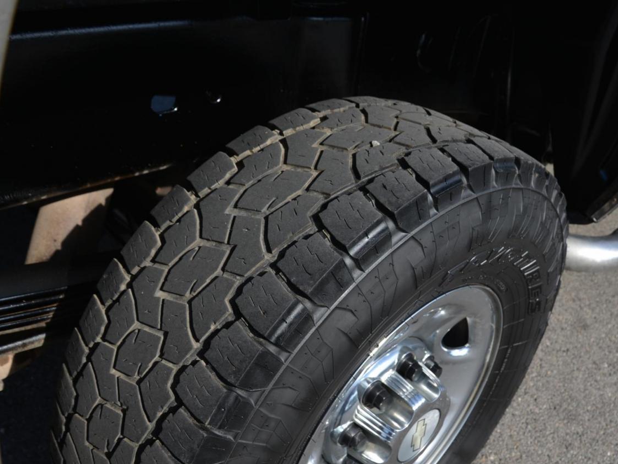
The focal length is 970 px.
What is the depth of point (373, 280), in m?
1.107
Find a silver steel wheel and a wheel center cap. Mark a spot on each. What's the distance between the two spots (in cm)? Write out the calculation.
Silver steel wheel: at (391, 422), depth ≈ 132.1 cm
Wheel center cap: at (419, 436), depth ≈ 139.9 cm
Gap across the image ≈ 4.8 cm
Depth gap = 139.9 − 132.1 = 7.8 cm
Distance = √(gap across the image² + depth gap²) = √(4.8² + 7.8²) = 9.2 cm
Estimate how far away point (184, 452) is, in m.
1.067
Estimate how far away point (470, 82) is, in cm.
169.1
